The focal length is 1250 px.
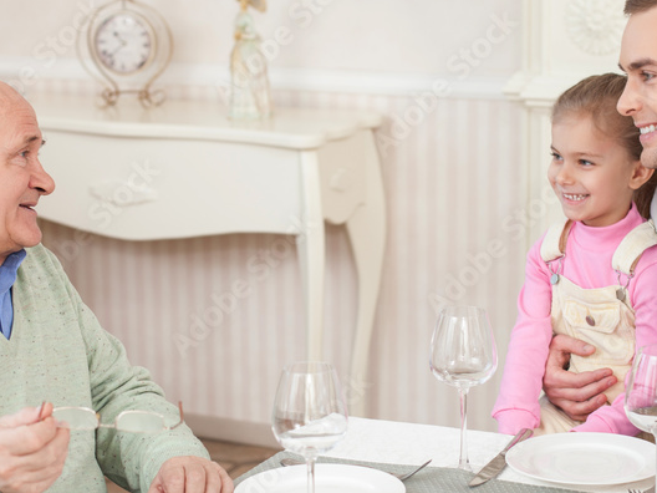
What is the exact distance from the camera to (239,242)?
12.2ft

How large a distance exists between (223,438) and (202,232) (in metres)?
0.90

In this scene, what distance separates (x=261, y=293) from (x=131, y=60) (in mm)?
777

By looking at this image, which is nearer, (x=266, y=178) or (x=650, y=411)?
(x=650, y=411)

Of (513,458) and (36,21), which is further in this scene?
(36,21)

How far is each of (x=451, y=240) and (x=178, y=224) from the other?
29.6 inches

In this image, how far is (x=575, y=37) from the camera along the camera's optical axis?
9.64ft

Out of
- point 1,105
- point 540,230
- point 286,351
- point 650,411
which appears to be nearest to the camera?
point 650,411

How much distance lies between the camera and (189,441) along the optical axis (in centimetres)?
172

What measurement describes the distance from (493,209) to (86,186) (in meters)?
1.09

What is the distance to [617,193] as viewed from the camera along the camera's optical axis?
7.10 ft

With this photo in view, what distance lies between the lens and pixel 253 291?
12.3ft

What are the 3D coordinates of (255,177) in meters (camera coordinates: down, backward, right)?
(-0.17, -3.16, -0.18)

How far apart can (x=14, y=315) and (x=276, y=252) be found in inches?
80.9

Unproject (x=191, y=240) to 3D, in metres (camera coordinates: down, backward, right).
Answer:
(-0.02, -3.81, -0.42)

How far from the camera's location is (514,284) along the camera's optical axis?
337 centimetres

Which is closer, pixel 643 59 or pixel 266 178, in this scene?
pixel 643 59

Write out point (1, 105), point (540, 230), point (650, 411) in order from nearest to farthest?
point (650, 411) → point (1, 105) → point (540, 230)

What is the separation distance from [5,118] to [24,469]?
1.87 ft

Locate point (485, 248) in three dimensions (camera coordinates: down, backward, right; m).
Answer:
(0.01, -3.40, 0.43)

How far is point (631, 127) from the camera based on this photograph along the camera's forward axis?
215 cm

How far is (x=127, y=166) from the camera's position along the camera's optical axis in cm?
330

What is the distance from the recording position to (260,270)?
3734 millimetres
